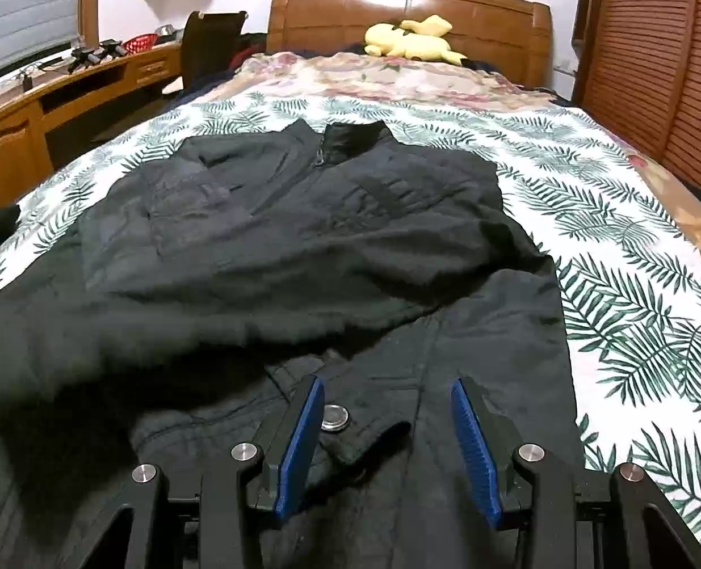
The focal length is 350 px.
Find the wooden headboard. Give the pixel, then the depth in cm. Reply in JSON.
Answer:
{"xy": [407, 13], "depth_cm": 137.5}

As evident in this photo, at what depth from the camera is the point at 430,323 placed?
20.9 centimetres

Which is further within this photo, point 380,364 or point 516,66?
point 516,66

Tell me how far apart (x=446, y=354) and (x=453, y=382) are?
2.0 cm

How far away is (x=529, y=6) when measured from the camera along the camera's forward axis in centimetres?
120.4

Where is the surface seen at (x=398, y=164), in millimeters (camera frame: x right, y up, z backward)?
(49, 127, -353)

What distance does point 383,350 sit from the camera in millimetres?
196

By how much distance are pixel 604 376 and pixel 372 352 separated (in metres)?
0.15

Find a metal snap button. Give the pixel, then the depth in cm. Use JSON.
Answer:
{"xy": [335, 417], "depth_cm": 14.3}

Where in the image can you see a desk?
[50, 98]

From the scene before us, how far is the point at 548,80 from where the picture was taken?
4.618ft

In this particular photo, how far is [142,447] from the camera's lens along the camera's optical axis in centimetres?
12.5

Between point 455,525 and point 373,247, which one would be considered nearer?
point 455,525

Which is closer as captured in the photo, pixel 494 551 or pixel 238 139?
pixel 494 551

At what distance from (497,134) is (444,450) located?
615mm

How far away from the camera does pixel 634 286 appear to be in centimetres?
24.4

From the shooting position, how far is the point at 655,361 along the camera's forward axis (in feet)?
0.58

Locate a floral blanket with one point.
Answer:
(379, 75)

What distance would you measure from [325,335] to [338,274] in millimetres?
40

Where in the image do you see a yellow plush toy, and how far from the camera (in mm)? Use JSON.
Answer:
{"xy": [413, 44], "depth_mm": 1339}

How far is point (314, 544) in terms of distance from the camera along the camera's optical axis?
0.11 meters

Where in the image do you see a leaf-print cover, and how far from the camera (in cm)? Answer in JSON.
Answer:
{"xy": [646, 274], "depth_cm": 25.5}

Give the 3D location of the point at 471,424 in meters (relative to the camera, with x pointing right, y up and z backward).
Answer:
(0.033, -0.039, -0.087)
